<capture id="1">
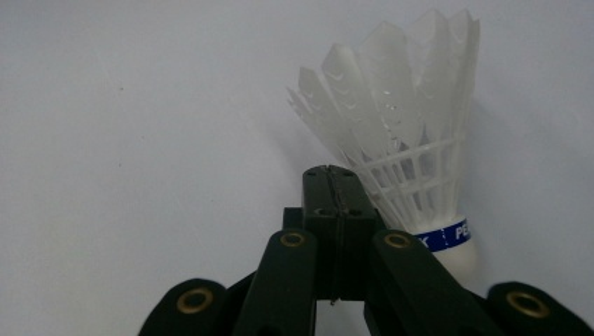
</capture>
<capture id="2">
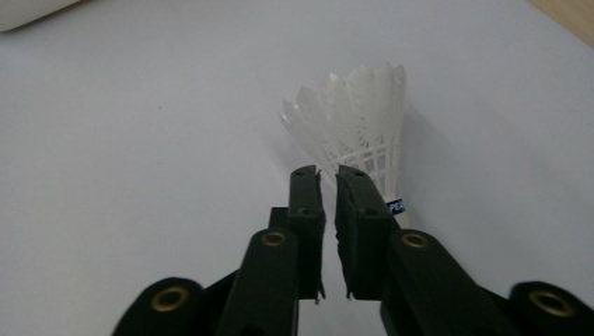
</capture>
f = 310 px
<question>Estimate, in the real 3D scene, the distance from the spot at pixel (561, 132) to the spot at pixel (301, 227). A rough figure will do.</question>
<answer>around 18 cm</answer>
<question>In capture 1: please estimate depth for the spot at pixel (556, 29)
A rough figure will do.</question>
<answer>around 14 cm</answer>
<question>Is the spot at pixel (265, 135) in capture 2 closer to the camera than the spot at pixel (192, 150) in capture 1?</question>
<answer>no</answer>
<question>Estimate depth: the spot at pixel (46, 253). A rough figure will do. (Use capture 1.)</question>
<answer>around 12 cm</answer>
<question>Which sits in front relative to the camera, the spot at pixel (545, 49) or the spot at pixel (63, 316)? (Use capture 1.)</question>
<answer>the spot at pixel (63, 316)</answer>
